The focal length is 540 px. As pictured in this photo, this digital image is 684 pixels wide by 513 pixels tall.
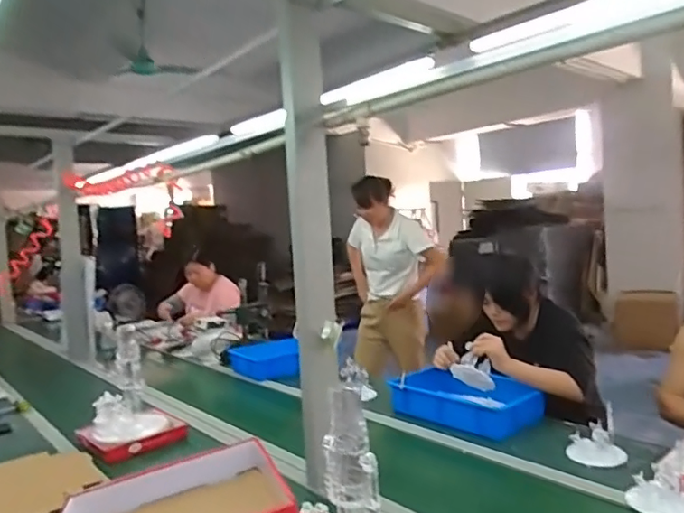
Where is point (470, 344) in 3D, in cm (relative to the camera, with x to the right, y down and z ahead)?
(38.2, 26.2, 159.5)

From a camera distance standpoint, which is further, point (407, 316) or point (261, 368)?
point (407, 316)

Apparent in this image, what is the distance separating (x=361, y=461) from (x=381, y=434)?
2.213ft

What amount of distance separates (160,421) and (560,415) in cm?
122.1

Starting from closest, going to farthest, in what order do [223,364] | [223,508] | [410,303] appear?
[223,508]
[223,364]
[410,303]

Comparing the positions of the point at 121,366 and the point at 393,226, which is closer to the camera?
the point at 121,366

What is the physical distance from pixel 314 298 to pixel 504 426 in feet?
2.334

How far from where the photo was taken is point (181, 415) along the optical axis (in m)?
1.759

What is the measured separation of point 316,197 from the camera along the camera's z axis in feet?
3.980

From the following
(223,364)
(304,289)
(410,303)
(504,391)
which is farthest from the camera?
(410,303)

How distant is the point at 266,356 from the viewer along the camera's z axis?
2229 millimetres

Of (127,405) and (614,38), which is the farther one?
(127,405)

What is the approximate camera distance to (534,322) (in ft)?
5.704

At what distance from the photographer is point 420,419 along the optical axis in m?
1.612

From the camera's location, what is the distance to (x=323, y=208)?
121.6 centimetres

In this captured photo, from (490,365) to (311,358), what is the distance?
60.8cm

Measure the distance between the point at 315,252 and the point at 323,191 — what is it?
0.137m

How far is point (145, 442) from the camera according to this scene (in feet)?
5.218

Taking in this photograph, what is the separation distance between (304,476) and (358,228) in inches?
72.08

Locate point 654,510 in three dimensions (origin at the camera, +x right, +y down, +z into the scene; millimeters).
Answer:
(605, 492, 1026)

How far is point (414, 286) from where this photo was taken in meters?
2.845

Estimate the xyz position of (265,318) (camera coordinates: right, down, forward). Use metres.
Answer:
(-0.360, 0.291, 2.561)

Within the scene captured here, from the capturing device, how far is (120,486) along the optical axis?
0.675 metres
